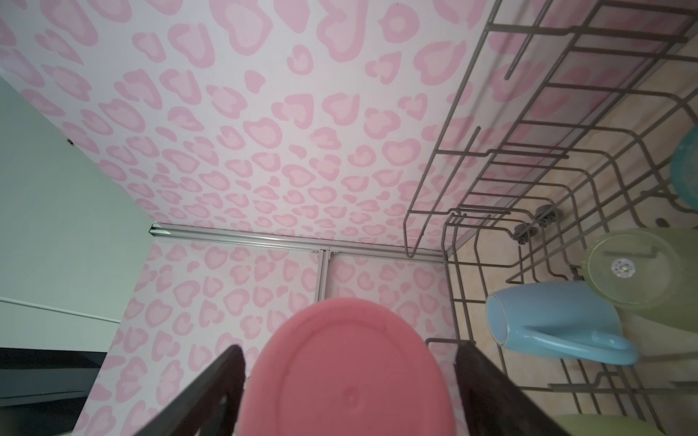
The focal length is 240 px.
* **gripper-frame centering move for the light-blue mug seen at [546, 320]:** 22.0 cm to the right and 12.4 cm down.
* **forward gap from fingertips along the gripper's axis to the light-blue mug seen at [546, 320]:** 12.7 cm.
